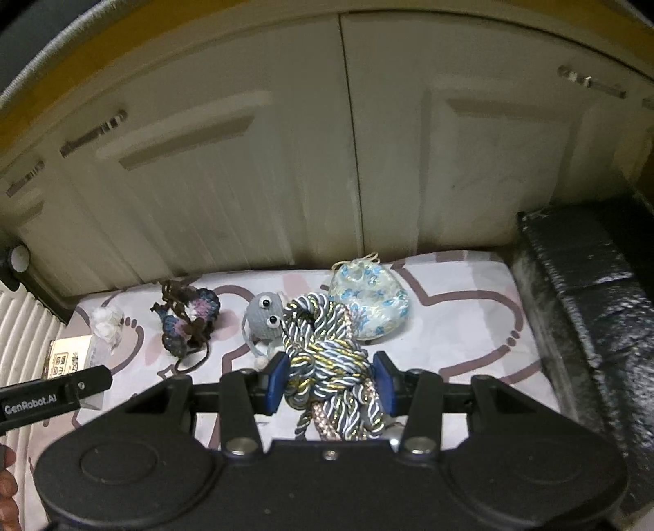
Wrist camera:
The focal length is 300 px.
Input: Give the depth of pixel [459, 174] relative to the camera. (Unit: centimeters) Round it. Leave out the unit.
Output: 29
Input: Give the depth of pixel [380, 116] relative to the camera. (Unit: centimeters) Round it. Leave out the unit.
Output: 24
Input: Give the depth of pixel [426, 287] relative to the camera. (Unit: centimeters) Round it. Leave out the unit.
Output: 34
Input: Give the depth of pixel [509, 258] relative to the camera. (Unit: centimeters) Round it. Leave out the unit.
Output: 35
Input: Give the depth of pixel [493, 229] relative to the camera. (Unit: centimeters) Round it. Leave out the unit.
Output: 34
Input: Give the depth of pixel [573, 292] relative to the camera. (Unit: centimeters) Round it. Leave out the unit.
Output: 23
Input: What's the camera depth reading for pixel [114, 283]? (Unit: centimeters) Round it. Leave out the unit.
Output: 41
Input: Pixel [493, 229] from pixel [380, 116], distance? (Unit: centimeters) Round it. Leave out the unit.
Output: 21
